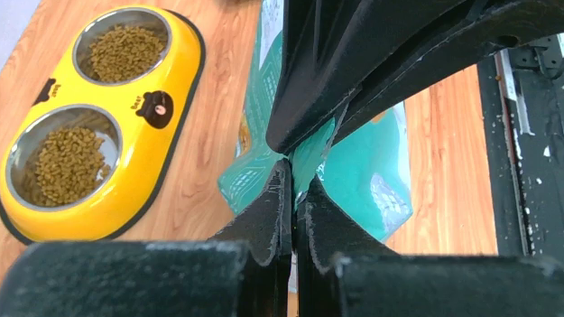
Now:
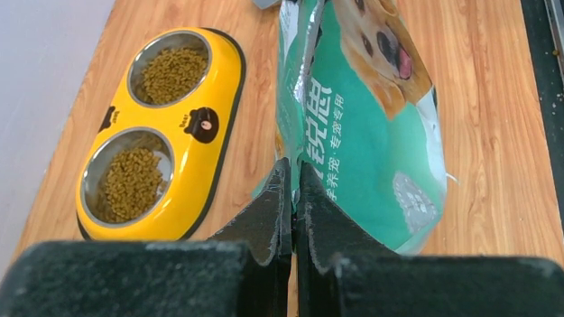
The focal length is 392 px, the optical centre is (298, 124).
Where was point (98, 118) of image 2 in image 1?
[32, 90]
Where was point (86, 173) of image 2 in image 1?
[14, 149]
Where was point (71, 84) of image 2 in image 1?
[1, 49]
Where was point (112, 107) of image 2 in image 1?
[52, 80]
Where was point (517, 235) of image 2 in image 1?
[458, 240]
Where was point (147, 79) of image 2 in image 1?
[95, 55]
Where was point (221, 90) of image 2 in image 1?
[178, 76]
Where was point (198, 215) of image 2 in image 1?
[143, 204]
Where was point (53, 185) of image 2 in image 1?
out of view
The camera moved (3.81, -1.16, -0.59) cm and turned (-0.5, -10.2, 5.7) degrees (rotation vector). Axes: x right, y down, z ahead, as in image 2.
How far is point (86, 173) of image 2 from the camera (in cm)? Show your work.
In image 1: (14, 149)
Lens distortion: small
With the camera's turn undone = (14, 149) rotated by (0.5, 10.2, -5.7) degrees = (112, 165)
Disparity in x = 112 - 86 = 26 px
Pixels from centre = 112 - 298 = -186 px
Depth = (focal length × move right - pixels from centre × move ahead) / disparity = (392 × 3.81 - (-186) × (-0.59)) / 26 = (1493.52 - 109.74) / 26 = 1383.78 / 26 = 53.2 cm
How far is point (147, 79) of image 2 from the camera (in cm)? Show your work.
In image 1: (95, 55)
Lens distortion: small
With the camera's turn undone = (95, 55) rotated by (0.5, 10.2, -5.7) degrees = (171, 72)
Disparity in x = 171 - 147 = 24 px
Pixels from centre = 171 - 298 = -127 px
Depth = (focal length × move right - pixels from centre × move ahead) / disparity = (392 × 3.81 - (-127) × (-0.59)) / 24 = (1493.52 - 74.93) / 24 = 1418.59 / 24 = 59.1 cm
